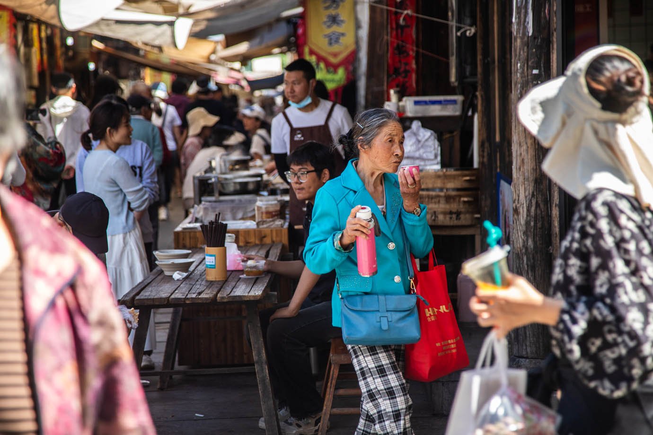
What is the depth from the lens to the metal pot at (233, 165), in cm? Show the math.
Edge pixels: (220, 164), (249, 162)
True span across the view ≈ 31.4 cm
Span in pixels = √((249 − 220)² + (164 − 162)²) = 29 px
Focal length ≈ 730 px
Distance = focal length × true span / span in pixels = 730 × 31.4 / 29 = 790.4 cm
